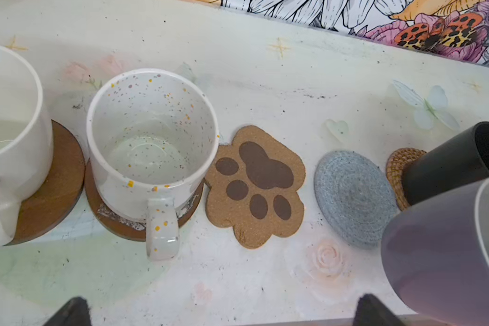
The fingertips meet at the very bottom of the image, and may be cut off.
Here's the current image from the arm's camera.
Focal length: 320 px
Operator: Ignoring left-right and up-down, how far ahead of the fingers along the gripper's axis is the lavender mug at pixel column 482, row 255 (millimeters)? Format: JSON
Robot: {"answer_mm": 68}
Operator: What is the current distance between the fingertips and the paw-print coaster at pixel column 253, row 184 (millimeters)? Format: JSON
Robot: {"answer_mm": 239}
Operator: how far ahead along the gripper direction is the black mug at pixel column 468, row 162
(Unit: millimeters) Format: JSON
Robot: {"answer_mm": 204}
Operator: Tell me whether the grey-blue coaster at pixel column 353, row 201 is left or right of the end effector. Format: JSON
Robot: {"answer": "right"}
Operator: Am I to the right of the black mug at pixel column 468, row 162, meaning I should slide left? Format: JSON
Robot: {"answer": false}
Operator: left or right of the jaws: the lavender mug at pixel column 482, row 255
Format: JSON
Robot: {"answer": "right"}
